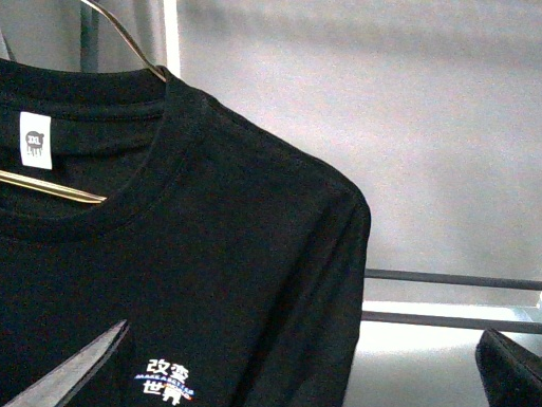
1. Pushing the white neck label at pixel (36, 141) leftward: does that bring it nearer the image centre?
no
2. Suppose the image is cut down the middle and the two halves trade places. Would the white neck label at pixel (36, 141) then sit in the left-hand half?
no
